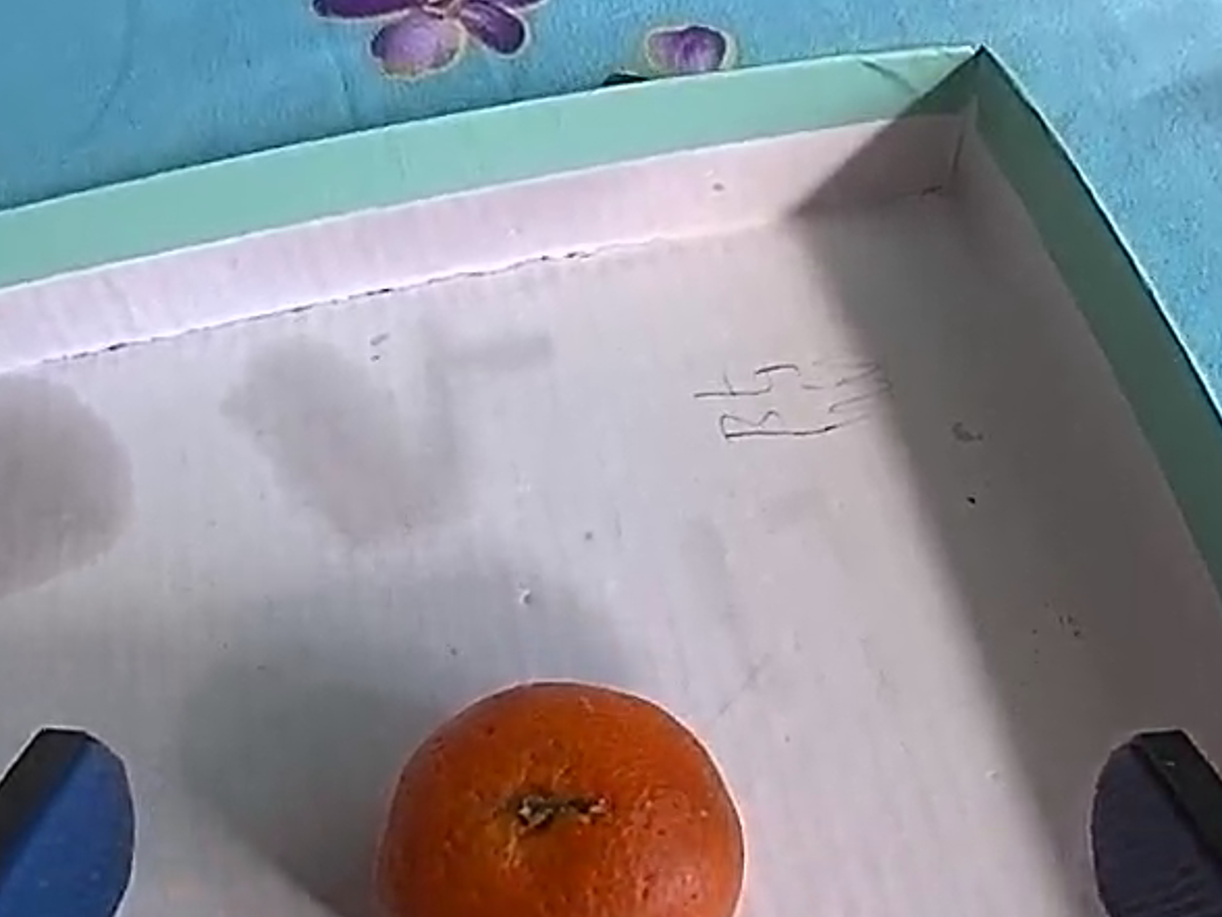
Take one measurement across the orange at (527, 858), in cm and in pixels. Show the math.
Physical size ≈ 3.9 cm
Opposite edges: (377, 858), (745, 858)
Apparent size = 745 − 377 = 368 px
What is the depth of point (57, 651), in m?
0.171
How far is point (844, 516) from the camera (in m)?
0.179
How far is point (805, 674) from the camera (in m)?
0.165
